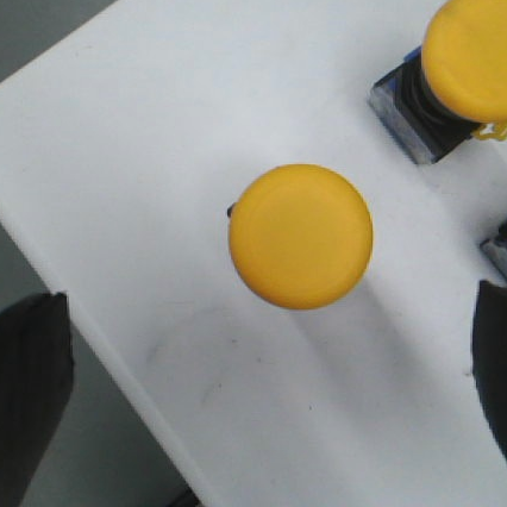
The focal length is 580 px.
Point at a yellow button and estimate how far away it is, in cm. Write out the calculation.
Pixel: (299, 236)
Endpoints: (301, 164), (301, 310)
Size in pixels = 310 - 164 = 146 px
Real size ~ 3.8 cm
Distance from the camera = focal length * real size / size in pixels = 580 * 3.8 / 146 = 15.1 cm
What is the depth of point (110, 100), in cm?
23.0
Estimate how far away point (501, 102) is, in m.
0.157
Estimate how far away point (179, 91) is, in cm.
23.1
